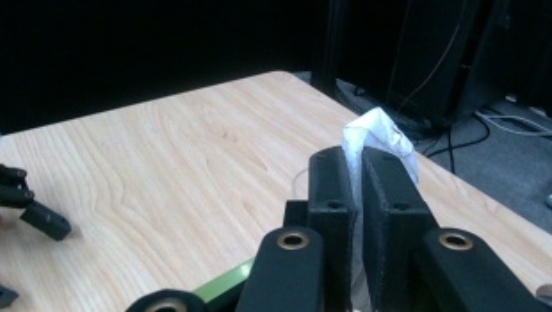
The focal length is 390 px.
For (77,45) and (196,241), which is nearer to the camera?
(196,241)

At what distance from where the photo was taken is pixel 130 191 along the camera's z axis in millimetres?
440

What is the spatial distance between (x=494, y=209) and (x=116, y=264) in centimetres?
40.6

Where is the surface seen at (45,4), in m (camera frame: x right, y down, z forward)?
(-0.630, -0.417, 1.132)

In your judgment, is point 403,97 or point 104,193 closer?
point 104,193

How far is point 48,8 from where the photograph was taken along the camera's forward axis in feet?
3.738

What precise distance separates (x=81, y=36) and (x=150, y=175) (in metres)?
0.951

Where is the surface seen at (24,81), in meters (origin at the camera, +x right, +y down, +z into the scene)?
(-0.728, -0.217, 1.197)

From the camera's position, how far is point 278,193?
1.454ft

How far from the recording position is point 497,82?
1.759 meters

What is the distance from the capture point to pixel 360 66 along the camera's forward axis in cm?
172.2

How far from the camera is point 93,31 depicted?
1.233 meters

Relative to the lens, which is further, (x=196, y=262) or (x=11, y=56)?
(x=11, y=56)

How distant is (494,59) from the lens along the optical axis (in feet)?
5.085

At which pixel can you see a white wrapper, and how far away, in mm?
(380, 139), 113 mm

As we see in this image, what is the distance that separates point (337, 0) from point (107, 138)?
1101 millimetres

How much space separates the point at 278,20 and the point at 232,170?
1273 mm

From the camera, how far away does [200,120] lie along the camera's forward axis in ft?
1.858
